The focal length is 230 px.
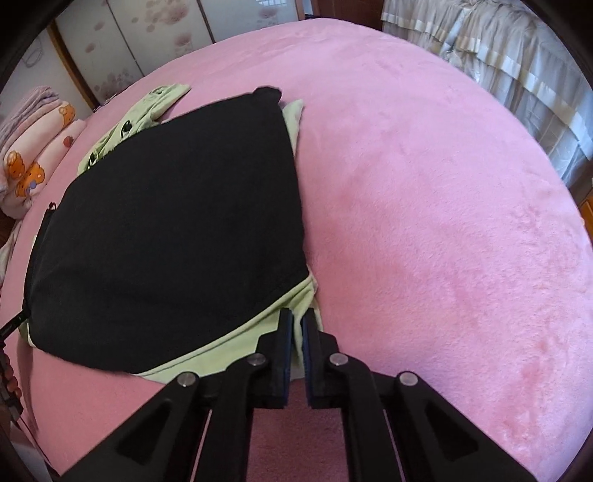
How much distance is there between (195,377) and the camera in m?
0.064

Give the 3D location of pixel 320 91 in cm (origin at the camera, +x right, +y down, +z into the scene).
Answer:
(2.5, -18.4, 20.5)

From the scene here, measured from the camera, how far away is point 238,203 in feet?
0.449

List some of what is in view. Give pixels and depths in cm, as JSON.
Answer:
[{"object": "green hem", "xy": [296, 296], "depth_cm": 11.3}, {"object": "pink bed", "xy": [444, 223], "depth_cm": 11.8}, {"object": "garment", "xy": [163, 229], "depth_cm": 13.8}]

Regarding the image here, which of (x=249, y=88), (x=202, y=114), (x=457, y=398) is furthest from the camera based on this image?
(x=249, y=88)

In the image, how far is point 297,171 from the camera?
15.2cm

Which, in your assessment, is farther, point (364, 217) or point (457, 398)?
point (364, 217)

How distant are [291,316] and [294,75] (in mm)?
308

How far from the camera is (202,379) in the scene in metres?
0.066

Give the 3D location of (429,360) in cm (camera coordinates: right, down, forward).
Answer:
(6.6, 5.2, 9.0)

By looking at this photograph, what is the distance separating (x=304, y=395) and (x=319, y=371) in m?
0.033

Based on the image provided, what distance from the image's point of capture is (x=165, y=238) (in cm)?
13.5

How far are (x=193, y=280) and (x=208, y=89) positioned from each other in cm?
33.9

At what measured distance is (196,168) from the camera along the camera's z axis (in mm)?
154

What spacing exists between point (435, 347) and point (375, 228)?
0.242 ft

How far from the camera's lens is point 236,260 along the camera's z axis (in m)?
0.123

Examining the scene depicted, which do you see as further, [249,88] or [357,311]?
[249,88]

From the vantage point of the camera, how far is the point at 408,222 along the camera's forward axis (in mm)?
122
